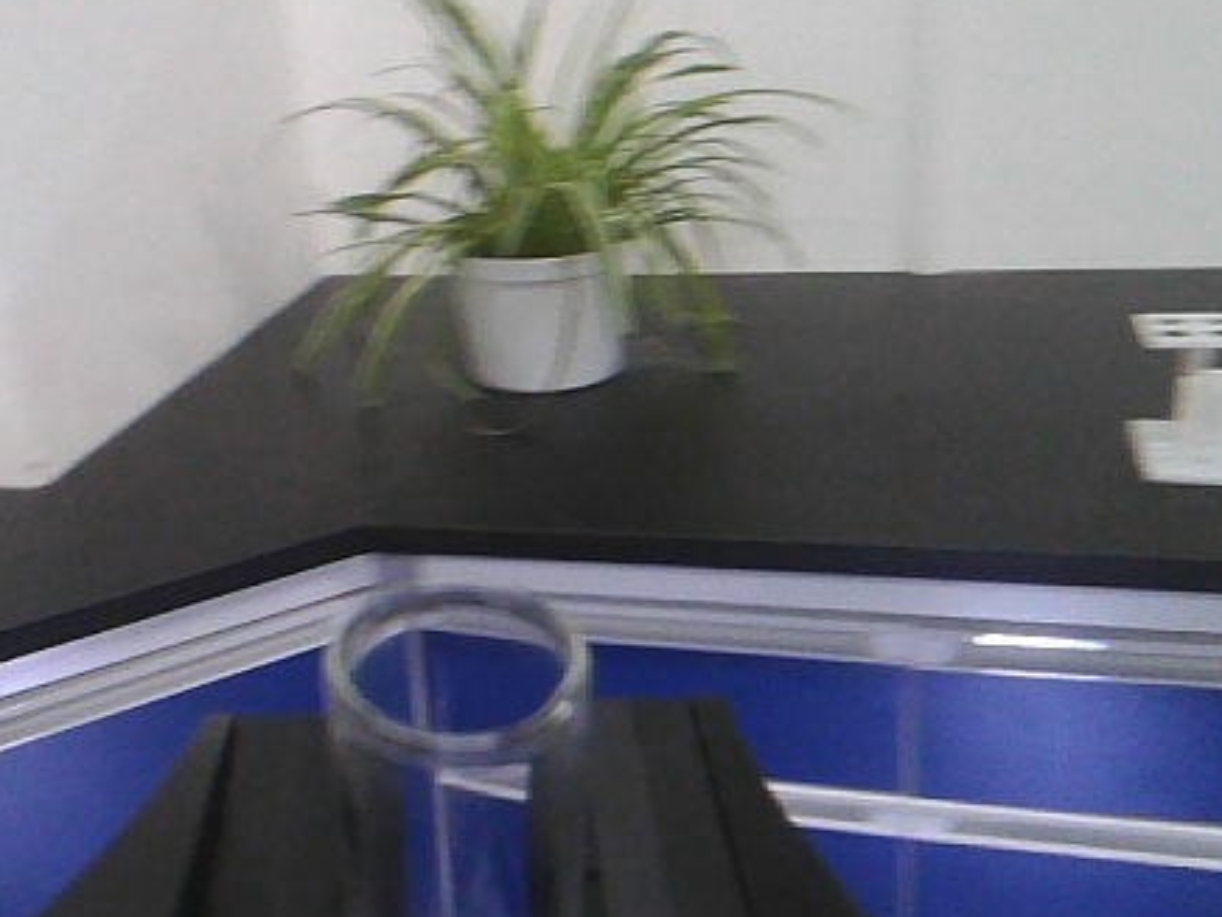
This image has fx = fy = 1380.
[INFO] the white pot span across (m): 0.147
